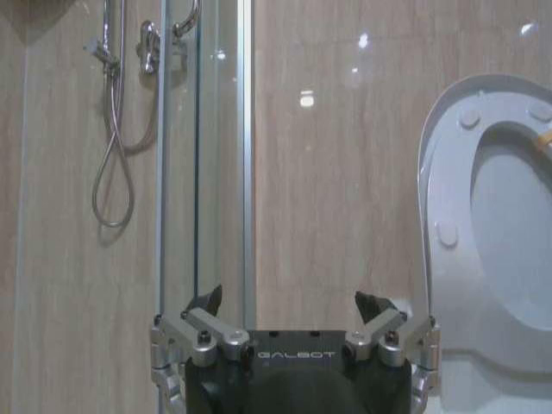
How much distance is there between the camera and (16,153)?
0.97m

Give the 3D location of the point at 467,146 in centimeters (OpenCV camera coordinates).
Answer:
(39.5, -10.1, 56.3)

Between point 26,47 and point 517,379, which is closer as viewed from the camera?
point 517,379

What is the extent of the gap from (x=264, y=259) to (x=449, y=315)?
19.45 inches

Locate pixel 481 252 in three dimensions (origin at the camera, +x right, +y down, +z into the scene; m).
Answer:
(0.394, 0.057, 0.521)

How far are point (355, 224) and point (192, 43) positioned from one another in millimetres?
547

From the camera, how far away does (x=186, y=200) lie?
46.8 centimetres

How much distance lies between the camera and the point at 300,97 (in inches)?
34.89

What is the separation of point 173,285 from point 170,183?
0.12m

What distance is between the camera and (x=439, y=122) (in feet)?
1.97

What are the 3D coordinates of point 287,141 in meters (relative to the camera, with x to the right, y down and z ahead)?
(0.041, -0.167, 0.876)

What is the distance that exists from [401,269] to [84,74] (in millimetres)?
1149

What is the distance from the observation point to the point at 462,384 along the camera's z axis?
1.477 feet

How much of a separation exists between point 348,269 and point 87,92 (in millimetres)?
981

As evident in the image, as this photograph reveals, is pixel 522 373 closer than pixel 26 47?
Yes

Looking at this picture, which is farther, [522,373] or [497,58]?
[497,58]

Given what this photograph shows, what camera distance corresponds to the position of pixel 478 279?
45.7 cm

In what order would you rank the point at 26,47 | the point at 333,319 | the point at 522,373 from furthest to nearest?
the point at 26,47
the point at 333,319
the point at 522,373

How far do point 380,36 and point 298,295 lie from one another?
651 millimetres

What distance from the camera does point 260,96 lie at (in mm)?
910

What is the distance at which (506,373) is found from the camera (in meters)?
0.45

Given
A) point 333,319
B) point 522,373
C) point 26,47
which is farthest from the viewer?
point 26,47

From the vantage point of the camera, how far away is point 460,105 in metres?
0.60
